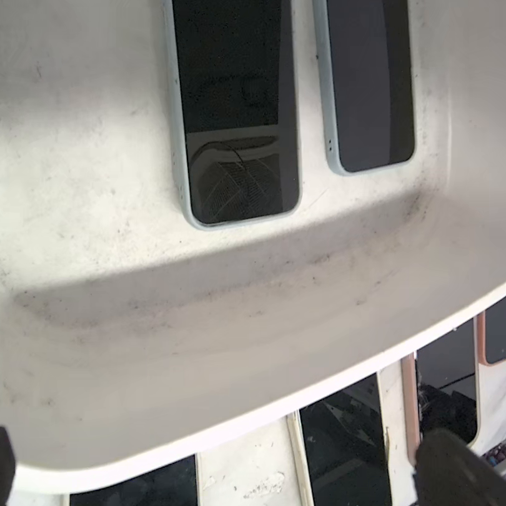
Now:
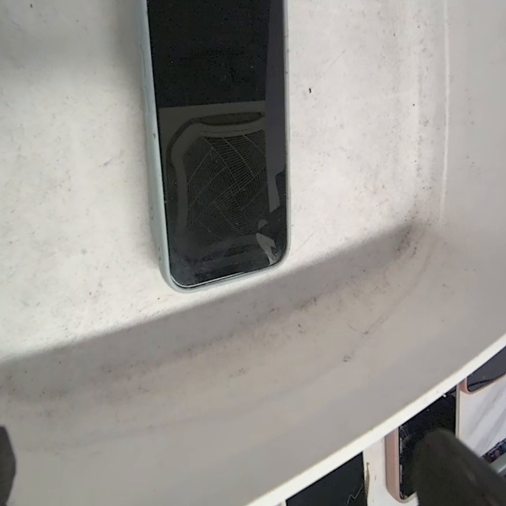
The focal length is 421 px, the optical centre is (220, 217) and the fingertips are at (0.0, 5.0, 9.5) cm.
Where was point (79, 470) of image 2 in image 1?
[110, 381]
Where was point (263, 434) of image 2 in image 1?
[279, 359]
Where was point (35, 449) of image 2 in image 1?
[70, 365]
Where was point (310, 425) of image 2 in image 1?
[321, 353]
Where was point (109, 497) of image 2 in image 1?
[138, 400]
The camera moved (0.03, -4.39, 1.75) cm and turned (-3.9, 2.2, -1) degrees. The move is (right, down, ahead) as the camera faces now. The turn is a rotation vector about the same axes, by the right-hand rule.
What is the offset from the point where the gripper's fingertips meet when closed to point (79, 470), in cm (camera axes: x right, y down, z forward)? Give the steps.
Match in image 1: (110, 381)
Lens distortion: small
Without the rotation = (110, 381) rotated by (3.9, -2.2, 1) degrees = (93, 348)
Shift in y = 348 - 470 = -122 px
Pixels from centre = 348 - 217 = 131 px
Depth = (focal length * move down - pixels from centre * move ahead) / shift = (421 * (-4.39) - 131 * 1.75) / (-122) = (-1848.19 - 229.25) / (-122) = -2077.44 / (-122) = 17.0 cm
Right of the camera: about -5.7 cm
Down from the camera: about 9.6 cm
Offset = (right, down, depth) - fingertips = (-5.7, 9.6, 17.0) - (0.0, 5.0, 9.5) = (-5.7, 4.6, 7.5) cm
Between the fingers? no
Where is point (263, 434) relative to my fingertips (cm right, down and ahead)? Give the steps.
Match in image 1: (279, 359)
Lens distortion: small
Without the rotation = (279, 359) rotated by (3.9, -2.2, 1) degrees = (259, 328)
Shift in y = 328 - 434 = -106 px
Pixels from centre = 328 - 217 = 111 px
Depth = (focal length * move down - pixels from centre * move ahead) / shift = (421 * (-4.39) - 111 * 1.75) / (-106) = (-1848.19 - 194.25) / (-106) = -2042.44 / (-106) = 19.3 cm
Right of the camera: about 2.0 cm
Down from the camera: about 9.3 cm
Offset = (right, down, depth) - fingertips = (2.0, 9.3, 19.3) - (0.0, 5.0, 9.5) = (2.0, 4.3, 9.8) cm
Between the fingers? no
